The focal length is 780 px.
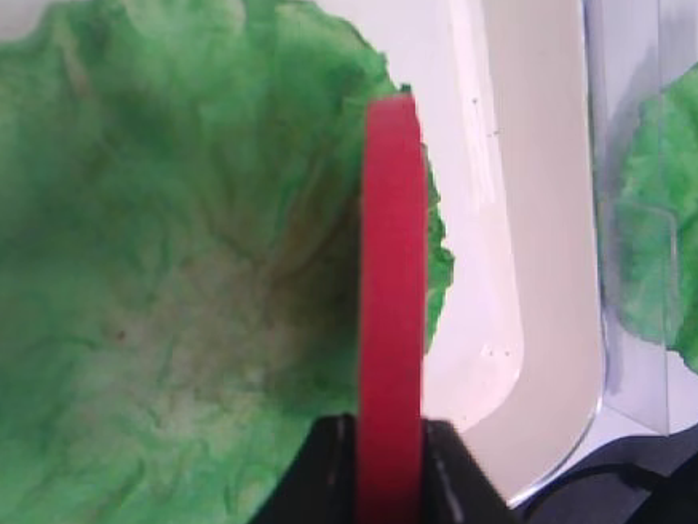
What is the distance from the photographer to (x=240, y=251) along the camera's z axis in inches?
6.06

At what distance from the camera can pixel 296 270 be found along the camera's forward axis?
16.1cm

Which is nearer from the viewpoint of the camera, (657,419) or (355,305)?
(355,305)

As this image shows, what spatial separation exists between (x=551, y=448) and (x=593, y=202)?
2.97 inches

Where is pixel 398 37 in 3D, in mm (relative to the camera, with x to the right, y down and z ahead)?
(11, -51, 180)

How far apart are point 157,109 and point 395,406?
0.229 ft

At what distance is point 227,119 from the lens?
143 millimetres

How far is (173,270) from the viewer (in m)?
0.148

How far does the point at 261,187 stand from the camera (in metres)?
0.152

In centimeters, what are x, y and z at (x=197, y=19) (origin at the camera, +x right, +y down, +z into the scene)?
(-2.6, -4.1, 13.5)

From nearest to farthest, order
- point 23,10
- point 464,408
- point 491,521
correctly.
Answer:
point 491,521 → point 23,10 → point 464,408

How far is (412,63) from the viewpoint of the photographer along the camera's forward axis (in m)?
0.185

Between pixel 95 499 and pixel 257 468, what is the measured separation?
3.5 centimetres

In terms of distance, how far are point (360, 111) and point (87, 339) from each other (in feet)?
0.220

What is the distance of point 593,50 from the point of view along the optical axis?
0.212 metres

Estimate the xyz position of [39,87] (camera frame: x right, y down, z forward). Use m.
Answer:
(-0.047, -0.027, 0.123)

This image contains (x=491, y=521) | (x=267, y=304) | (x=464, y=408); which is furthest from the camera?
(x=464, y=408)

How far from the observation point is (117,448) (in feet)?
0.501

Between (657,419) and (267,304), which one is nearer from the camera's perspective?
(267,304)

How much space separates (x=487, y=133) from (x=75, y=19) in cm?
11.3

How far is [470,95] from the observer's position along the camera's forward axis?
19.7 centimetres

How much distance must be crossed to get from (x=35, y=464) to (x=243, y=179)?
0.064 m

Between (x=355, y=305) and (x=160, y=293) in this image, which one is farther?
(x=355, y=305)
